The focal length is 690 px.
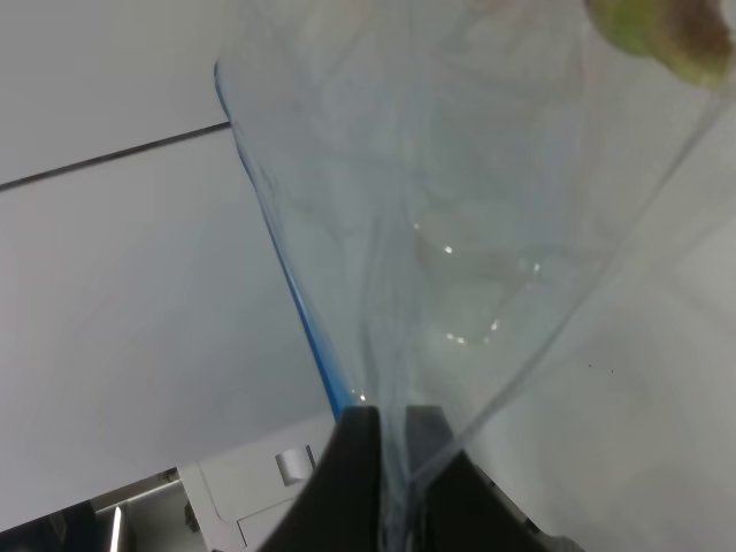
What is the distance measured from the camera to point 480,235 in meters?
0.405

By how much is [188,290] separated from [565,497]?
1.280 ft

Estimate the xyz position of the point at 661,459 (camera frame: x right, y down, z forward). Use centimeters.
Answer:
(4.5, 2.7, 10.6)

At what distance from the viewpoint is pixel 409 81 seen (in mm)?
433

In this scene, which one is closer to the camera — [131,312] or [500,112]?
[500,112]

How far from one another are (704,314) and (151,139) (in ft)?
1.590

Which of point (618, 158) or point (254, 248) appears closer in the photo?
point (618, 158)

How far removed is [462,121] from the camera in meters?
0.403

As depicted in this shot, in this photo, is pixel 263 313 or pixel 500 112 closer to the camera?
pixel 500 112

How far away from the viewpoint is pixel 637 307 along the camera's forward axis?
1.055ft

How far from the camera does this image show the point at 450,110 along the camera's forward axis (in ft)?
1.343

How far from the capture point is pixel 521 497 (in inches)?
20.86

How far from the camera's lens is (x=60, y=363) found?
65.8cm

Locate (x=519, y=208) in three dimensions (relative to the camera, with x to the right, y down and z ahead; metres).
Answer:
(0.085, -0.040, 0.382)

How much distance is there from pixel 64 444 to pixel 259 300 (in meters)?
0.235

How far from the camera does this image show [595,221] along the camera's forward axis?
13.10 inches

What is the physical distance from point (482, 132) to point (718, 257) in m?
0.165

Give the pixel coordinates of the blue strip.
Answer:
(301, 304)
